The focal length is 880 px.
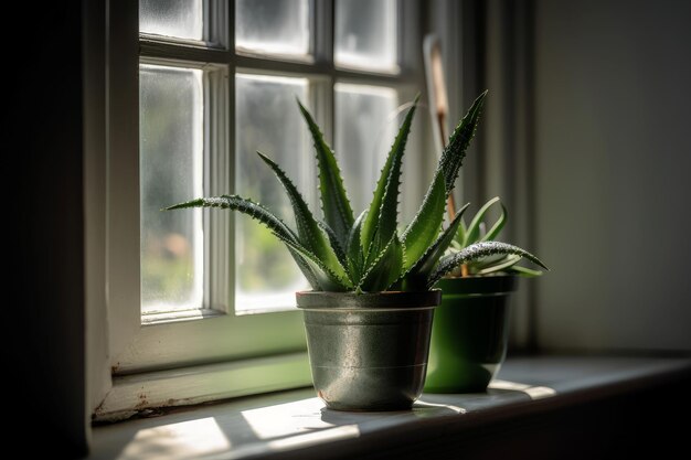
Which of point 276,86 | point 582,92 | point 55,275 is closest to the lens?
point 55,275

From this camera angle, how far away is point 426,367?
1015 millimetres

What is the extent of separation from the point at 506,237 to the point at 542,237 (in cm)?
7

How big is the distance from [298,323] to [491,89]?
1.86 feet

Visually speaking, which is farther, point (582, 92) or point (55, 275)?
point (582, 92)

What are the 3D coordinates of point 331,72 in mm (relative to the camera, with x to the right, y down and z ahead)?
(-20, -226, 1259)

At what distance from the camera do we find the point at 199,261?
1.12 m

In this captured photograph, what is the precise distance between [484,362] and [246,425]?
0.34 metres

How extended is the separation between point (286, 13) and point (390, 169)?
0.32m

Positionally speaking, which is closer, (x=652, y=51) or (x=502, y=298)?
(x=502, y=298)

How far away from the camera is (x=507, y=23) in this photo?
4.90ft

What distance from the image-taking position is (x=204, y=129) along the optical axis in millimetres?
1120

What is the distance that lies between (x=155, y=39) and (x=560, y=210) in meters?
0.77

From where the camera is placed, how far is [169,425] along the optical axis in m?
0.94

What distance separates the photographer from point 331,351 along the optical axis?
3.16ft

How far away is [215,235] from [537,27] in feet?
2.40

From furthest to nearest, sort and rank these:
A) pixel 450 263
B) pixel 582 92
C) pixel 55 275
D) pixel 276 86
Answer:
pixel 582 92, pixel 276 86, pixel 450 263, pixel 55 275

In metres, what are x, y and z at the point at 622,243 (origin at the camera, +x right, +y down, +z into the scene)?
(0.45, 0.02, 1.44)

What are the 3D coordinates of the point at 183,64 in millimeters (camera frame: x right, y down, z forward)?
(-200, -205, 1090)

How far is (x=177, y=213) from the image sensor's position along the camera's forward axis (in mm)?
1098

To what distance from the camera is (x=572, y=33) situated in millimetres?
1489

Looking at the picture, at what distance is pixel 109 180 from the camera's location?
3.26 feet
